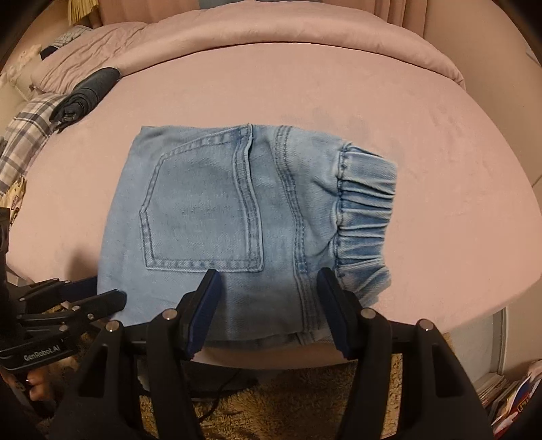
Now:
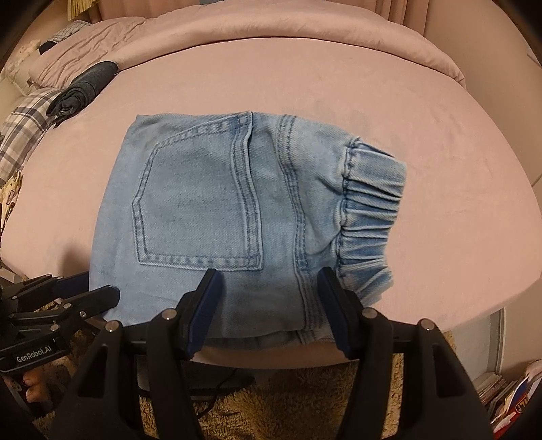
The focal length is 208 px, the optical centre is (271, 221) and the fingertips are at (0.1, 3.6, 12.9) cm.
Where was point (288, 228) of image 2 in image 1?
[287, 232]
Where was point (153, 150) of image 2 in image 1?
[158, 160]
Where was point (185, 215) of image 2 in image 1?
[189, 222]
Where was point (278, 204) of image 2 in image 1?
[277, 209]
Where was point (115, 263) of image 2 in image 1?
[122, 268]
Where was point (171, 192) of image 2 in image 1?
[176, 200]
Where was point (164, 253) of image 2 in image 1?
[169, 258]
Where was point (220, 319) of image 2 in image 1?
[220, 319]
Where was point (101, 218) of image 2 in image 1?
[109, 225]
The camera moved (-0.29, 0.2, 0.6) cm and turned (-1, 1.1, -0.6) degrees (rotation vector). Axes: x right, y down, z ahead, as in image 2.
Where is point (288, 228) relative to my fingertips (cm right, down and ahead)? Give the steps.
Match in image 1: (287, 232)
Lens distortion: small
With the camera's turn undone = (287, 232) rotated by (1, -1.1, 0.6) degrees = (283, 228)
Disparity in x = 283 - 288 = -5 px, too small to triangulate
Depth ≈ 11.0 cm
Right of the camera = (x - centre x) · depth / focal length = (288 - 271) · 11.0 / 208 = 0.9 cm
Down from the camera = (y - centre y) · depth / focal length = (228 - 221) · 11.0 / 208 = 0.4 cm
Offset = (right, down, depth) - fingertips = (0.9, 0.4, 11.0) - (0.1, 3.6, 12.9) = (0.8, -3.2, -1.9) cm
Between the fingers? no
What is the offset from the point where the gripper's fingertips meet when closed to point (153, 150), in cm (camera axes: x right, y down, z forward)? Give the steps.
Match in image 1: (158, 160)
Lens distortion: too large to triangulate
Depth ≈ 14.3 cm
Right of the camera ≈ -9.7 cm
Down from the camera ≈ -5.9 cm
Offset = (right, down, depth) - fingertips = (-9.7, -5.9, 14.3) - (0.1, 3.6, 12.9) = (-9.8, -9.5, 1.4) cm
Between the fingers? no
